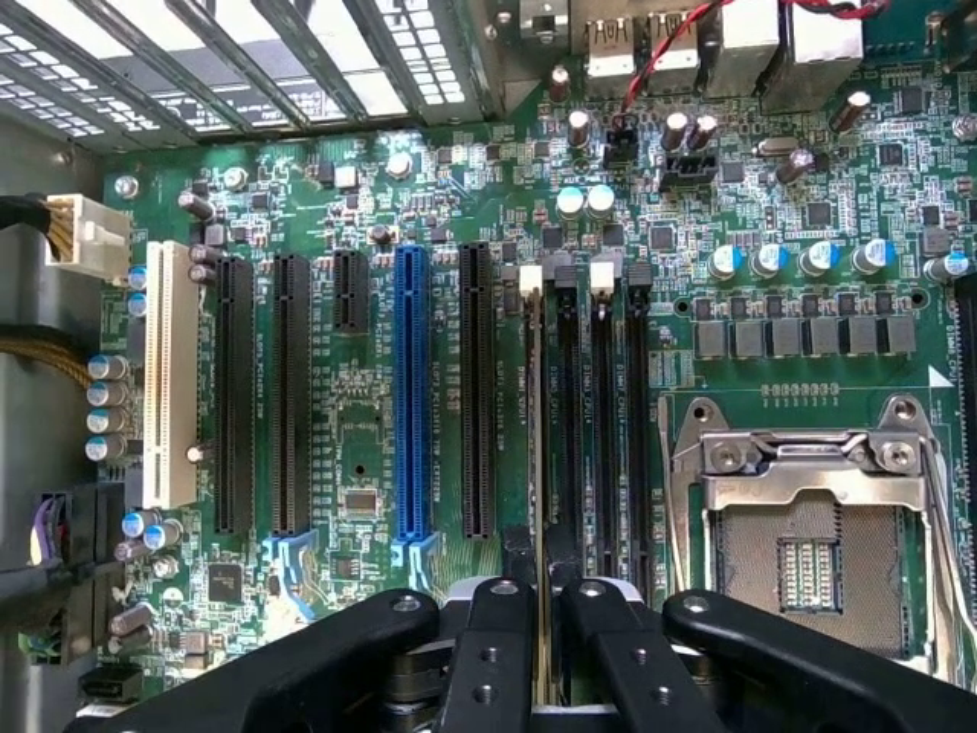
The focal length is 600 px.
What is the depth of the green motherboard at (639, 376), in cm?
18.3
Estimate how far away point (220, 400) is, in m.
0.193
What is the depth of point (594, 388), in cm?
18.2
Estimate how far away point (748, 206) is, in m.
0.181
